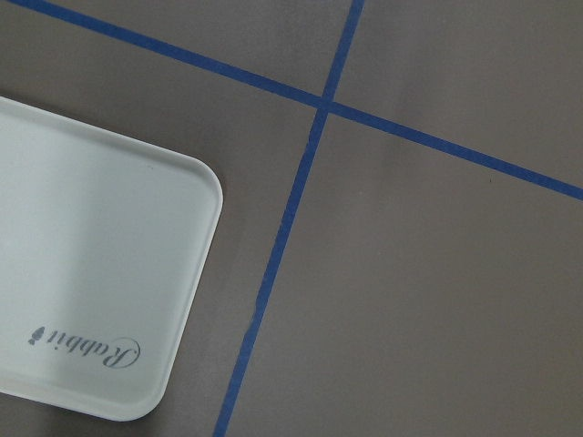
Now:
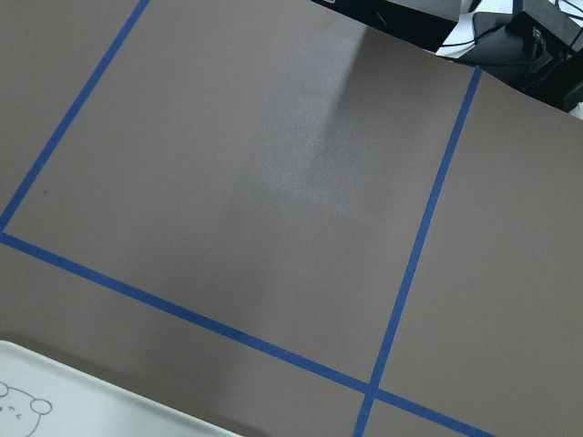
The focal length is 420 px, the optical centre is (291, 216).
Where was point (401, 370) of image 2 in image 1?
[359, 81]
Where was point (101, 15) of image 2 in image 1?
out of view
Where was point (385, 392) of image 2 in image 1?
[340, 105]
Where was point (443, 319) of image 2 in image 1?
[411, 20]
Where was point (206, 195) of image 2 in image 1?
out of view
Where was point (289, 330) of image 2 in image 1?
[224, 40]
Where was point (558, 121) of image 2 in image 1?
out of view
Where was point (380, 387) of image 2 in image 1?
[334, 100]
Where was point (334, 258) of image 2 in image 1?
out of view
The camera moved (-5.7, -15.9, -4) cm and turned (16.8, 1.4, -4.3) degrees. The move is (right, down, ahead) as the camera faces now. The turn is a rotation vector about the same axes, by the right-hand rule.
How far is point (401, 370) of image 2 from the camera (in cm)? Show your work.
In image 1: (359, 81)
Lens distortion: small
Without the rotation = (359, 81) rotated by (-16.8, -1.4, 4.3) degrees = (350, 213)
Shift in y = 213 - 370 = -157 px
Pixels from centre = 213 - 216 = -3 px
Depth = (focal length * move down - pixels from centre * move ahead) / shift = (420 * (-15.9) - (-3) * (-4)) / (-157) = (-6678 - 12) / (-157) = -6690 / (-157) = 42.6 cm
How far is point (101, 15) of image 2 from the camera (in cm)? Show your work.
In image 1: out of view, so can't triangulate
Depth ~ 48.0 cm
